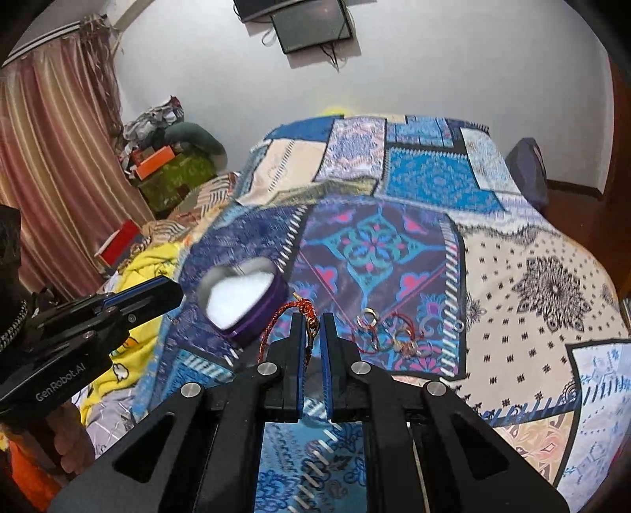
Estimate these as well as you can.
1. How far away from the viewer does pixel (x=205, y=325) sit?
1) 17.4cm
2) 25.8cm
2
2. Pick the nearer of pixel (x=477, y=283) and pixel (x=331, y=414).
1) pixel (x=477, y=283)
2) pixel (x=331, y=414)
2
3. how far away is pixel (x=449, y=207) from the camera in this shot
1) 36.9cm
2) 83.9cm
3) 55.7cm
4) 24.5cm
1
